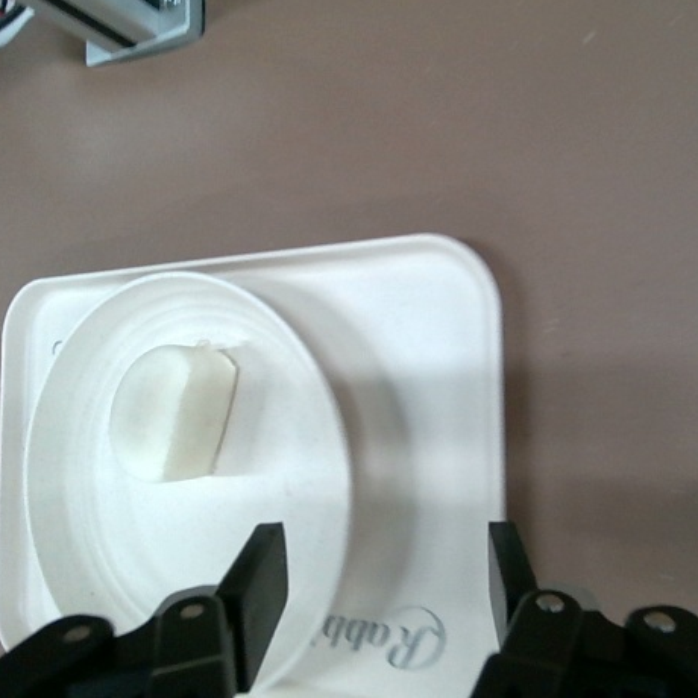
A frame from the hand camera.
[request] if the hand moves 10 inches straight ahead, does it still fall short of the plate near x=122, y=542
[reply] No.
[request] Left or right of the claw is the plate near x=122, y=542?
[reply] left
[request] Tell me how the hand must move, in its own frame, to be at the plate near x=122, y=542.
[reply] 6.0 inches left / 2.7 inches down / 5.8 inches forward.
